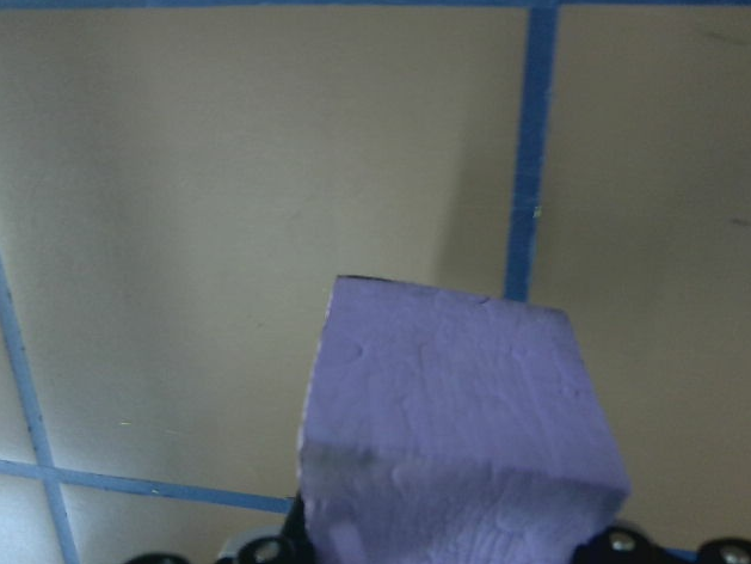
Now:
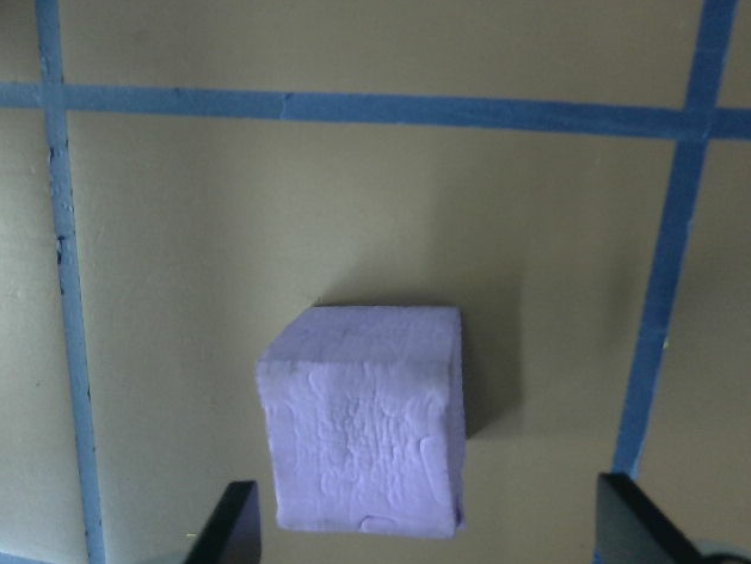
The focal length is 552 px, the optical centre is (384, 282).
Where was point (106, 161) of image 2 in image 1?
out of view
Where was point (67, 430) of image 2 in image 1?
out of view
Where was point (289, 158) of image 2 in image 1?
out of view
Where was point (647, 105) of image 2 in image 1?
out of view
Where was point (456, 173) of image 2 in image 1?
out of view
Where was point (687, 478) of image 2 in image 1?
[672, 333]
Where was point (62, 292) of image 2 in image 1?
out of view
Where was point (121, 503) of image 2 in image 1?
[67, 388]
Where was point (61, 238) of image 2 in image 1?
out of view
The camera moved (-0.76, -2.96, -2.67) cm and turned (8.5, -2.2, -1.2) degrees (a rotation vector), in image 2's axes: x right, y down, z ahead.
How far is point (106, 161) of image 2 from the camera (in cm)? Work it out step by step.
Match in image 1: out of view, so can't triangulate
Depth by eye ≈ 25.5 cm
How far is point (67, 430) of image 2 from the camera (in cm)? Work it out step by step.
Match in image 1: out of view, so can't triangulate
Depth by eye ≈ 29.5 cm
